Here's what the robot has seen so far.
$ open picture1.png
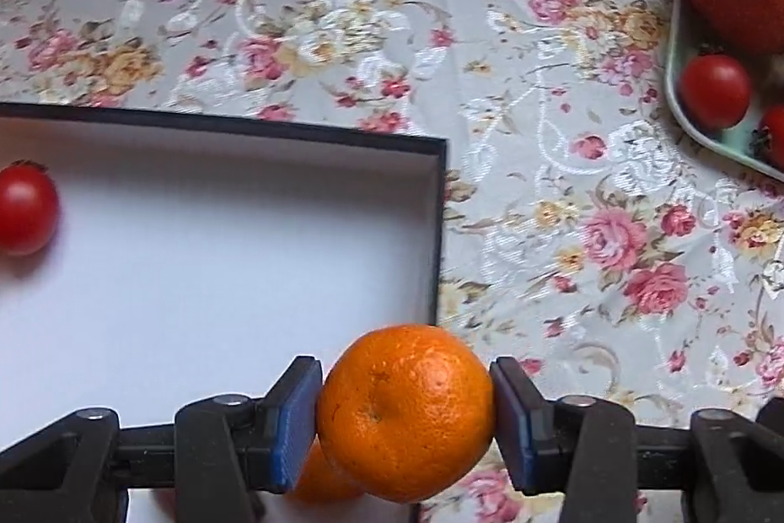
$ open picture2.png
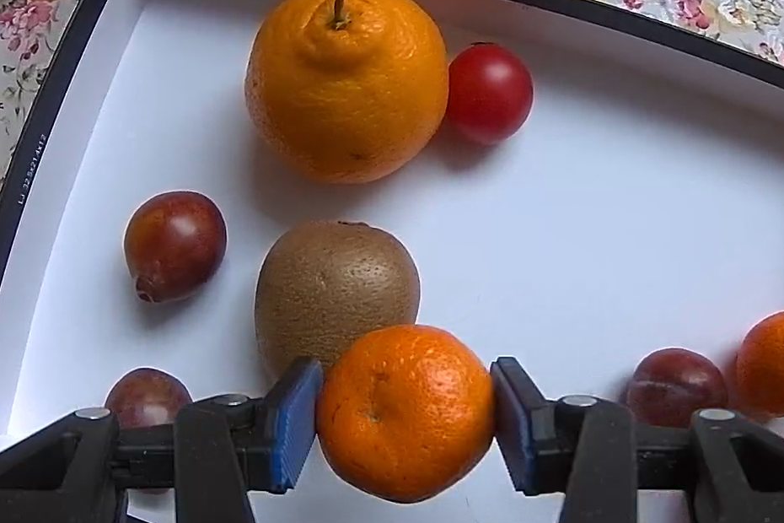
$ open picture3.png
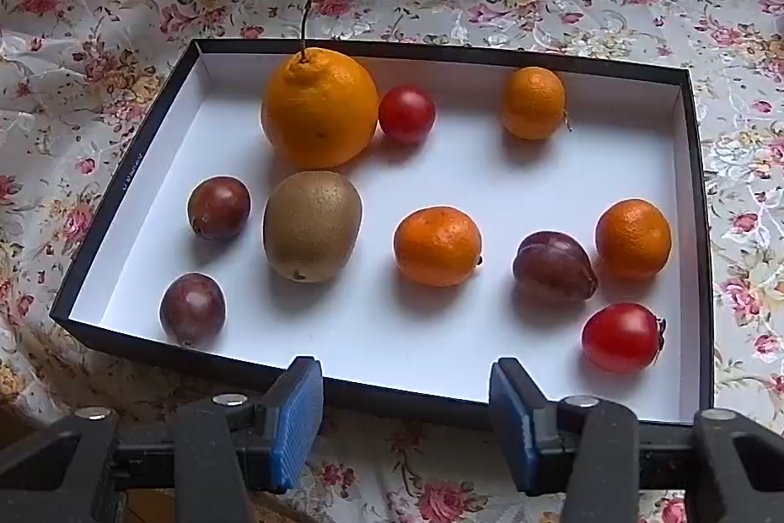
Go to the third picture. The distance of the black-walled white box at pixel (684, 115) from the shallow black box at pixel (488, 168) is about 121 millimeters.
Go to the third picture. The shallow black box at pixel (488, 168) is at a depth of 364 millimeters.
